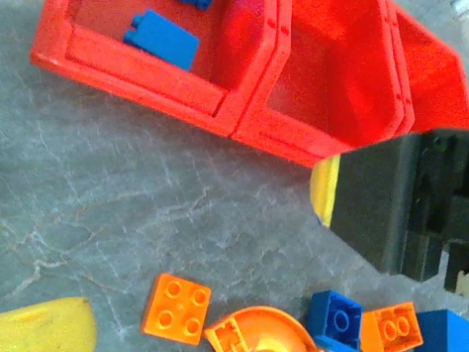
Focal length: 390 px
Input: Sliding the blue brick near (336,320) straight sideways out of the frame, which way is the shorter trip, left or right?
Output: Right.
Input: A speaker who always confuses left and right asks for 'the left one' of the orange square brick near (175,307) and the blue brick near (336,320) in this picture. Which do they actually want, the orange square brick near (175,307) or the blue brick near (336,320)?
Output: The blue brick.
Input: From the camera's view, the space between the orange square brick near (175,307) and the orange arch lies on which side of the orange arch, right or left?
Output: Left.
